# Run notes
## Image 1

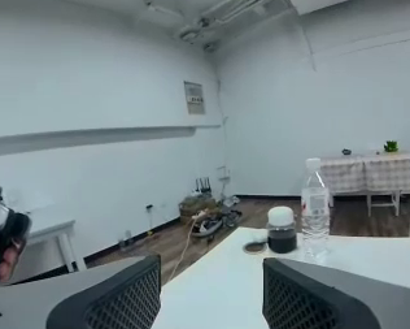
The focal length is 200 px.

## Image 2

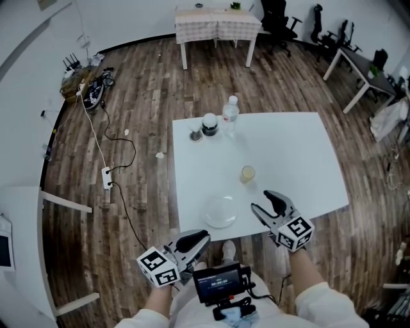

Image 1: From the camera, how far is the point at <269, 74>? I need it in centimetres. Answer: 291
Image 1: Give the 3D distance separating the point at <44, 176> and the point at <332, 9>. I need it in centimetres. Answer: 420
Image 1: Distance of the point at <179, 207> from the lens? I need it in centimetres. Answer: 288
